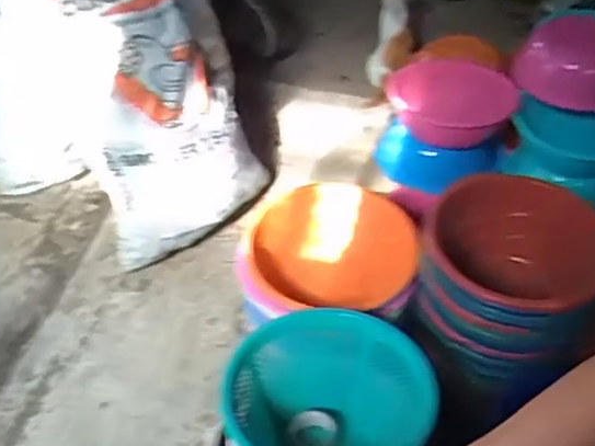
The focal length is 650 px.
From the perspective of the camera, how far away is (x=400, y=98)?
1.771 metres

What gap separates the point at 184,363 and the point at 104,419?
0.228m

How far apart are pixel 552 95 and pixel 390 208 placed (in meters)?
0.632

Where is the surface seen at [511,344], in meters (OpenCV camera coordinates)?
(0.384, 0.218, 1.169)

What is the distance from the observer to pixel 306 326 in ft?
3.808

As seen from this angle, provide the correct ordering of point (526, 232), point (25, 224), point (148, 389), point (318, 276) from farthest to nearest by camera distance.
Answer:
1. point (25, 224)
2. point (148, 389)
3. point (318, 276)
4. point (526, 232)

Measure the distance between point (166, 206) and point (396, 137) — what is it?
697mm

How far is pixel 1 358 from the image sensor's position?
1.639m

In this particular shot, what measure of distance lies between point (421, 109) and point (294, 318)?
0.794m

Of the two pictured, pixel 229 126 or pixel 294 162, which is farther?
pixel 294 162

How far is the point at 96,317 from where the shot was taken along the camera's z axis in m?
1.785

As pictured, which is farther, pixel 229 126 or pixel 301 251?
pixel 229 126

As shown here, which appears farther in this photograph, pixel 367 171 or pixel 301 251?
pixel 367 171

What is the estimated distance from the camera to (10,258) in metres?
1.884

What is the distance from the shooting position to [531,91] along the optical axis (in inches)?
70.10

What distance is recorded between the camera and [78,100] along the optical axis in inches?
71.48

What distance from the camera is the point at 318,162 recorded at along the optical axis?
213.3 centimetres

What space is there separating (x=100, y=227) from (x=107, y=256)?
4.82 inches

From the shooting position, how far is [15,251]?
1.967m

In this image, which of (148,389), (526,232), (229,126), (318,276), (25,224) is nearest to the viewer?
(526,232)

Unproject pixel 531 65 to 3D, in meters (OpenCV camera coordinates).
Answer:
(0.629, -0.423, 1.758)

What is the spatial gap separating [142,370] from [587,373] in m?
1.287

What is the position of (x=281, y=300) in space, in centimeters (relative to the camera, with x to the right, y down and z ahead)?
(-3.2, 15.2, 127.3)
